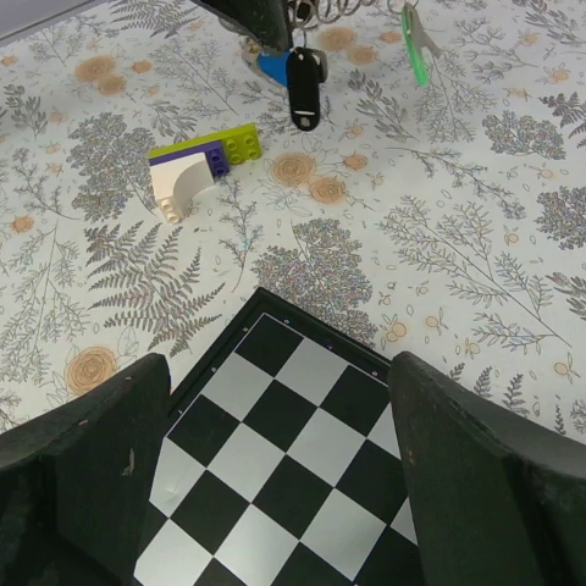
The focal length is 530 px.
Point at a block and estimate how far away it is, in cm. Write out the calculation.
Pixel: (180, 176)
Edge pixels: (175, 158), (190, 207)
Size in the image = √((190 - 175)² + (207 - 158)²) = 51 px
Physical size ≈ 4.3 cm
Distance = focal length · physical size / size in the image = 530 · 4.3 / 51 = 44.7 cm
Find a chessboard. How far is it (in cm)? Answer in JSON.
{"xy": [277, 507], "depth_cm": 31.0}
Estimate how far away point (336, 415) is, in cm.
33.2
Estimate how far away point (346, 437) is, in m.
0.324
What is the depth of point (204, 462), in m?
0.329
